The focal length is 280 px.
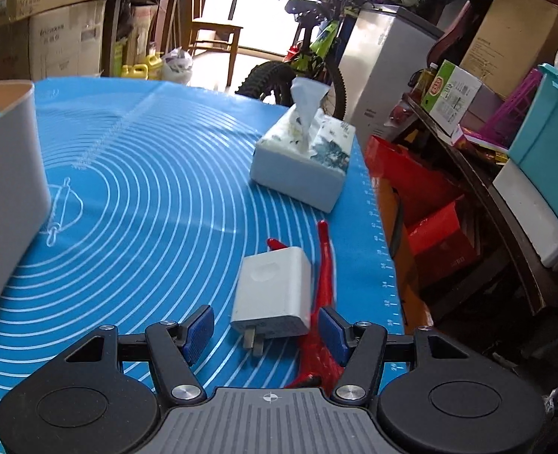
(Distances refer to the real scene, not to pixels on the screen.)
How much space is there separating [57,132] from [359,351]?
40.4 centimetres

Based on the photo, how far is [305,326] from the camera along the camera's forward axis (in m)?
0.150

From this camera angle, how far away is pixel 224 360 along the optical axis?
157mm

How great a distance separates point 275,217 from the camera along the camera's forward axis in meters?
0.256

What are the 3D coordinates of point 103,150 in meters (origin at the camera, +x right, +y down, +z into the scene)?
(-0.197, -0.091, 0.263)

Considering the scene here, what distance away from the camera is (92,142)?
26.7cm

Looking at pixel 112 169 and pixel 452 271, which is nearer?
pixel 112 169

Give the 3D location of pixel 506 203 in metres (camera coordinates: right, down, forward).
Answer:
(0.531, -0.067, 0.489)

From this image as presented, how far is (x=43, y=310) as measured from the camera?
13.5 centimetres

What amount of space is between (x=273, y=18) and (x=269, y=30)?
0.477 ft

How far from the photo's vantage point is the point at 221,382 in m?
0.146

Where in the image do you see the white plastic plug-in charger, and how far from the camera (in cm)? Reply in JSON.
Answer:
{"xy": [272, 293], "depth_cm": 15.8}

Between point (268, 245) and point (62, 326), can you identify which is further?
point (268, 245)

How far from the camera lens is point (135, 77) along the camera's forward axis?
1103 mm

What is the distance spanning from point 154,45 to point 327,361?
1857 mm

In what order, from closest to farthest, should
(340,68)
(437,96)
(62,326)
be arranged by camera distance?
(62,326)
(437,96)
(340,68)

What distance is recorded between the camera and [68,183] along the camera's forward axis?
0.710 ft

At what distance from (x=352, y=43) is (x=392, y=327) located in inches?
68.73
